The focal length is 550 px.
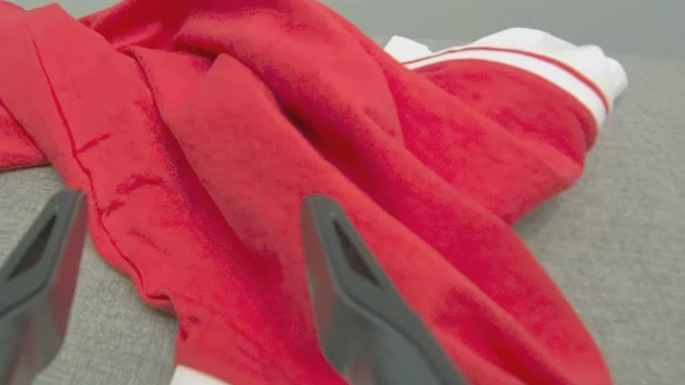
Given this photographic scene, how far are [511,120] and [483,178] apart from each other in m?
0.033

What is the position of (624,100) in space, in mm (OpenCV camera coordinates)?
(131, -44, 299)

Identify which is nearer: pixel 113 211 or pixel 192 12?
pixel 113 211

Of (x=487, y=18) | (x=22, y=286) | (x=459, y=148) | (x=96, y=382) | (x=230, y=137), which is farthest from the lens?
(x=487, y=18)

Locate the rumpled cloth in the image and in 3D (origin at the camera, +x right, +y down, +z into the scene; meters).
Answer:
(268, 152), at (-0.021, -0.011, 0.156)

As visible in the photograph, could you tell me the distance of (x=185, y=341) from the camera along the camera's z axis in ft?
0.456

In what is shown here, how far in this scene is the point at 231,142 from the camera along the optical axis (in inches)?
6.33

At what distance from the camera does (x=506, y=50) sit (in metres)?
0.223

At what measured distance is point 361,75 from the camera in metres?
0.172

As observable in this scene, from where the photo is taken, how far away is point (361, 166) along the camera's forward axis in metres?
0.157

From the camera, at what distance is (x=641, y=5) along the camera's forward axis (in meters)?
0.631

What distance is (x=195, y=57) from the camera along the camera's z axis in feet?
0.703

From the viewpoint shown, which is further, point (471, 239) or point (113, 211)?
point (113, 211)

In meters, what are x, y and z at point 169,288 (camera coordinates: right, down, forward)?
(-0.049, 0.028, 0.152)

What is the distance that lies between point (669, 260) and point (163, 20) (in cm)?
21.2

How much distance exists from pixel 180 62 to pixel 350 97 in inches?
3.25

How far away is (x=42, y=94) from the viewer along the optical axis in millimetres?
198

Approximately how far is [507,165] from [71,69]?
0.164 metres
